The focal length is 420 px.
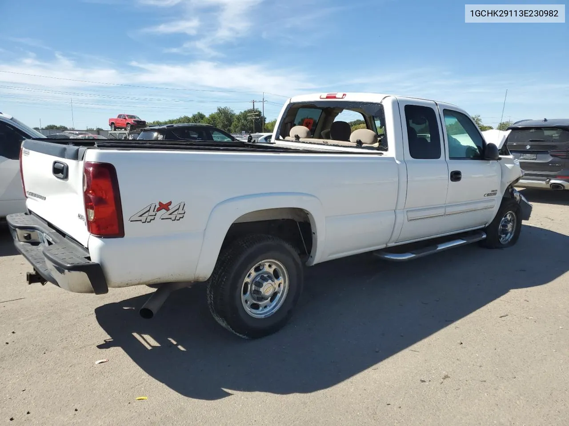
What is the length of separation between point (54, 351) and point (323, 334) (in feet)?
6.86

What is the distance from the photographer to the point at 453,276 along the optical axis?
16.5 feet

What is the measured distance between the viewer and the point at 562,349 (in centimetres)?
337

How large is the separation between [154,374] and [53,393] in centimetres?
62

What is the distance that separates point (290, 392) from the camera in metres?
2.75

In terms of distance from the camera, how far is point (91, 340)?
3.33 m

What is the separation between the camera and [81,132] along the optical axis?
3347 centimetres

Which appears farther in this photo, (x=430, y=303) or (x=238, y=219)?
(x=430, y=303)

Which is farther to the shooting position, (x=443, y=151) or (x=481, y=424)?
(x=443, y=151)

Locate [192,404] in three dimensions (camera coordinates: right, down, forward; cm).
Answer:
(-57, 119, 261)

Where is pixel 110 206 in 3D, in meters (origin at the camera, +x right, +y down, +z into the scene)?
(-1.04, -0.04, 2.52)

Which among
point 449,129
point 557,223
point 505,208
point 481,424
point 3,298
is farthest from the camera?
point 557,223

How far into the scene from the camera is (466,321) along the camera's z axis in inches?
151

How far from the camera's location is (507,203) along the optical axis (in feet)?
19.6

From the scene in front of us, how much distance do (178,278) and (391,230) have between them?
2.27 meters

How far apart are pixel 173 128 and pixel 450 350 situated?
33.6 ft

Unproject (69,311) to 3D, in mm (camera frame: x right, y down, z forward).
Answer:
(-1952, 897, 3807)

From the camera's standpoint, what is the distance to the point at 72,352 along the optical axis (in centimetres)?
315

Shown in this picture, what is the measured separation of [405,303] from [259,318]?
64.4 inches

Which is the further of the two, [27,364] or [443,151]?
[443,151]

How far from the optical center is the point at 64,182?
9.53ft

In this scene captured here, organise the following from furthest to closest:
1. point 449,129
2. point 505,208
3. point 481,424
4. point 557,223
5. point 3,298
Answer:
point 557,223
point 505,208
point 449,129
point 3,298
point 481,424

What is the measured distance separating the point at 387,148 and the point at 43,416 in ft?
11.8
